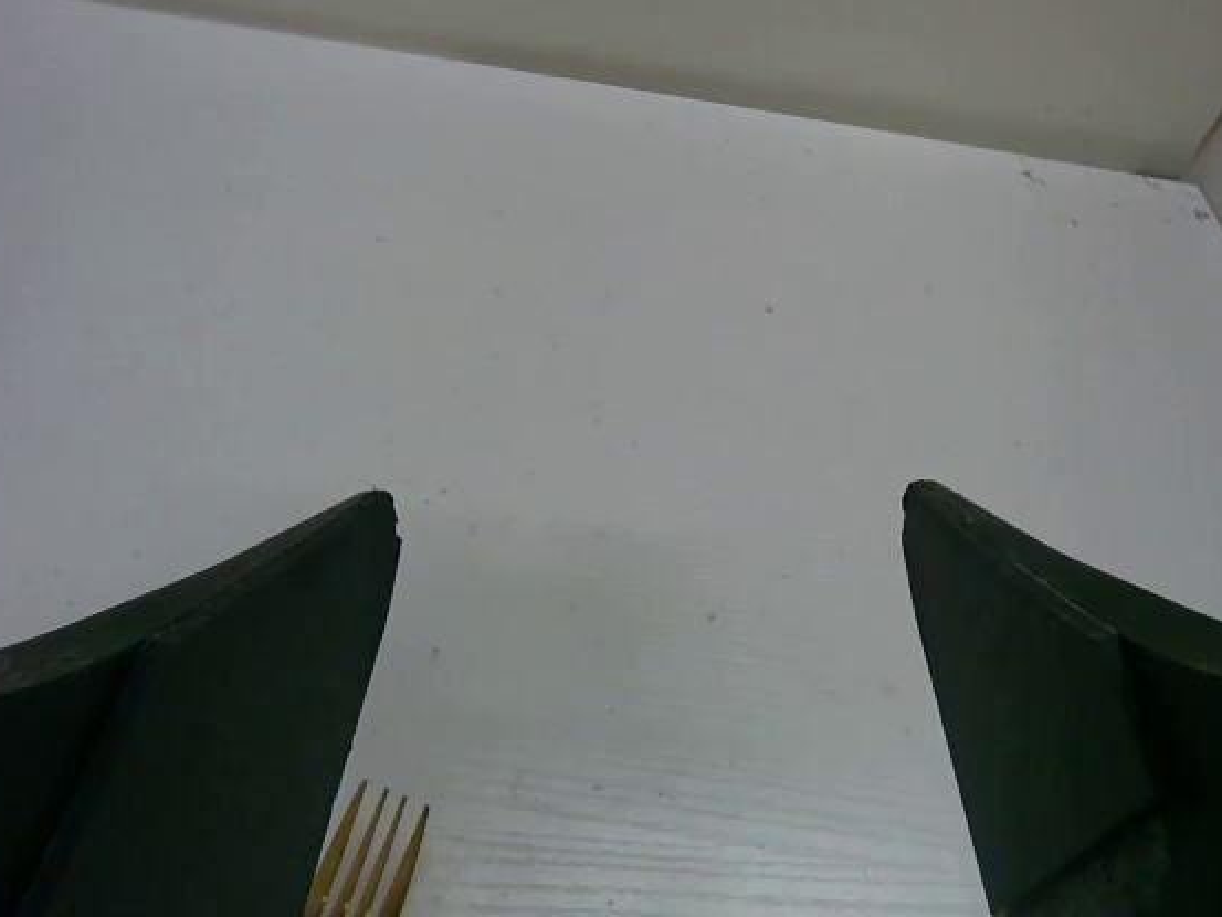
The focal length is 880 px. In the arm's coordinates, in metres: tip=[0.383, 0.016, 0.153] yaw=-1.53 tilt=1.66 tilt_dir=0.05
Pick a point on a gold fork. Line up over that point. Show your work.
Gold fork: pixel (403, 878)
Where the gripper would land: (599, 796)
Offset right in the image ≈ -0.048 m
Offset up in the image ≈ -0.024 m
Image right, in the arm's axes = (cos(yaw), sin(yaw)) = (cos(-1.53), sin(-1.53)) = (0.041, -0.999)
Image up, in the arm's axes = (-sin(yaw), cos(yaw)) = (0.999, 0.041)
Move = offset right × image right + offset up × image up = -0.048 × (0.041, -0.999) + (-0.024) × (0.999, 0.041) = (-0.026, 0.047) m
Target = tip + move = (0.383, 0.016) + (-0.026, 0.047) = (0.357, 0.063) m
Distance to move = √((-0.026)² + 0.047²) = 0.054 m
Lined up before moving (within 0.02 m)? 0.054 ≥ 0.02, so no
